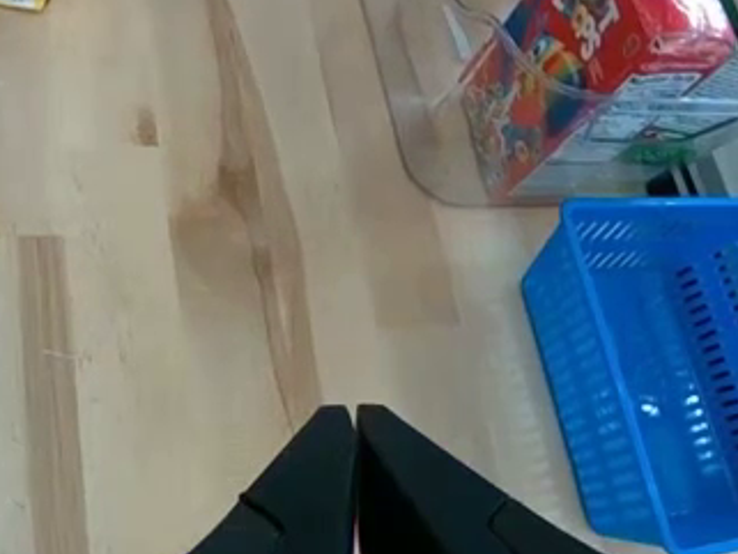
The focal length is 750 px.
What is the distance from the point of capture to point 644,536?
30.5 cm

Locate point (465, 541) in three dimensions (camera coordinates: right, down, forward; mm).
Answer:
(8, 23, 66)

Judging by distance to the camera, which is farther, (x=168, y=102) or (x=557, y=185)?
(x=557, y=185)

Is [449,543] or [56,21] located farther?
[56,21]

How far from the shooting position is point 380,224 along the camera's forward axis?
0.37m

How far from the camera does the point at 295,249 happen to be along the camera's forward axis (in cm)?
34.4

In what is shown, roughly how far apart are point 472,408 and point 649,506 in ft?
0.27

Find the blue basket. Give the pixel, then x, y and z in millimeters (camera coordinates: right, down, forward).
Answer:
[704, 368], at (167, 47, 390)

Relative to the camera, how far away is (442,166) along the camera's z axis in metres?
0.40

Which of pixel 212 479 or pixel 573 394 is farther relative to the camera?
pixel 573 394

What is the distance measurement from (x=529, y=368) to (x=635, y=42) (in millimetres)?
150

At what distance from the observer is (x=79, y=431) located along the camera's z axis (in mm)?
275

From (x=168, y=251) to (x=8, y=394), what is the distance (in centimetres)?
8.9

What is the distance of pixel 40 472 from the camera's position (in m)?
0.26

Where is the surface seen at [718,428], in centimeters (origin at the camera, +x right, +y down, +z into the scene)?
(17.1, 7.5, 38.1)

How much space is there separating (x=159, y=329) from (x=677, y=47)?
229 mm

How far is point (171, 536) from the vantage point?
272mm

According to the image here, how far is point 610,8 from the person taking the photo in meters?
0.31
